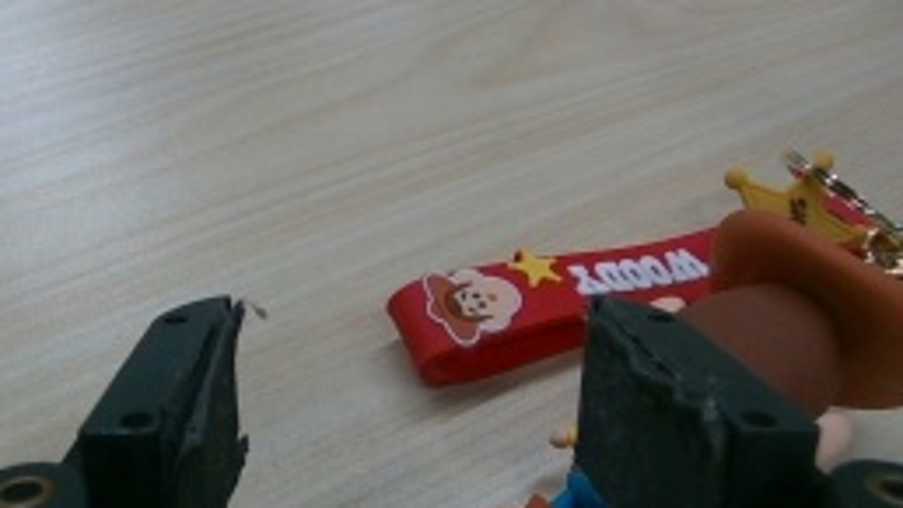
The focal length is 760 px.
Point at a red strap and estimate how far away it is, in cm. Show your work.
Location: (491, 317)
Edge pixels: (548, 258), (568, 346)
Size in pixels = √((568 - 548)² + (346 - 258)²) = 90 px
Physical size ≈ 1.7 cm
Depth = focal length · physical size / size in pixels = 760 · 1.7 / 90 = 14.4 cm
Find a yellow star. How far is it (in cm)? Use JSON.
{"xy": [537, 268], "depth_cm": 14.3}
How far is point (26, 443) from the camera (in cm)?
13.2
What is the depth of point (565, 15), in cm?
23.1
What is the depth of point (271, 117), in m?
0.20
